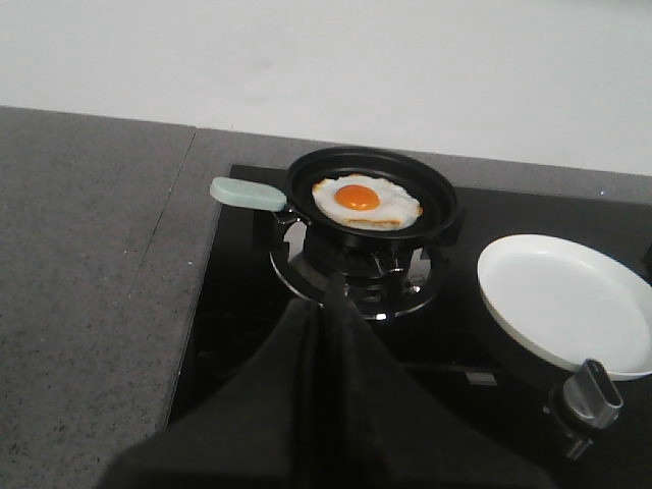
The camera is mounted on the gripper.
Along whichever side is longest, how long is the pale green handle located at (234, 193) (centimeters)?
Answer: about 6 cm
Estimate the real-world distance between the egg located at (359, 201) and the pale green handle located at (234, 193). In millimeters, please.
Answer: about 130 mm
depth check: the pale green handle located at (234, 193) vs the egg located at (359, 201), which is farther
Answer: the egg
